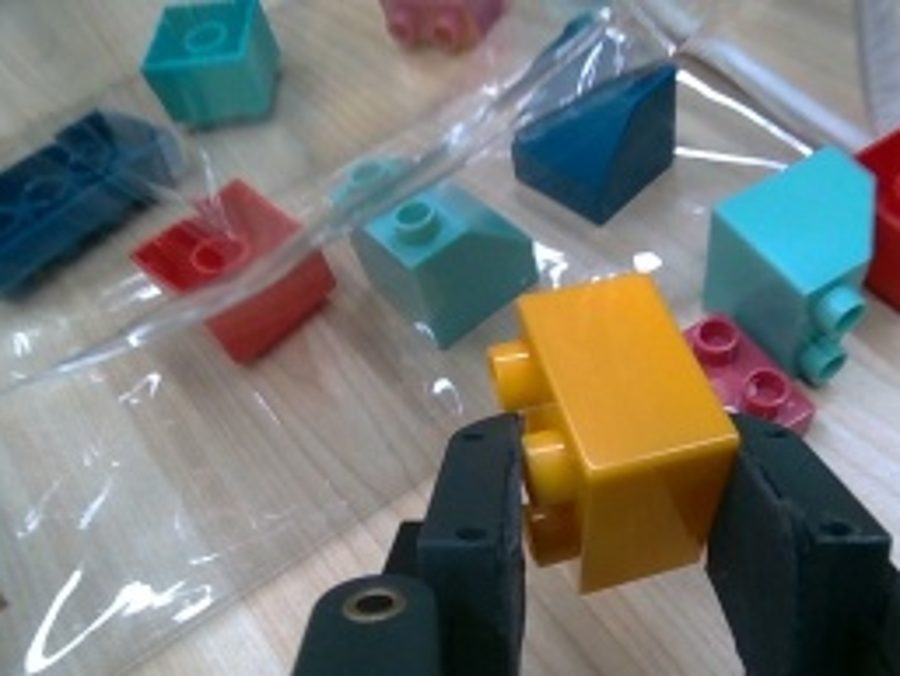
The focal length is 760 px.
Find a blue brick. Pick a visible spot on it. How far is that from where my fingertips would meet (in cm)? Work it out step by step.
Where the fingertips would meet: pixel (611, 465), depth ≈ 11.2 cm
Blue brick: pixel (211, 68), depth ≈ 21.6 cm
Forward = object depth − fingertip depth = 21.6 − 11.2 = 10.4 cm
Right of the fingertips ≈ -10.6 cm
Down from the fingertips ≈ -10.7 cm
Straight-line distance = √(forward² + right² + down²) = √(10.4² + (-10.6)² + (-10.7)²) = 18.3 cm
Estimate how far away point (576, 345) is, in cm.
9.7
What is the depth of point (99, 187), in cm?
20.9
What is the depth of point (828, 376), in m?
0.16
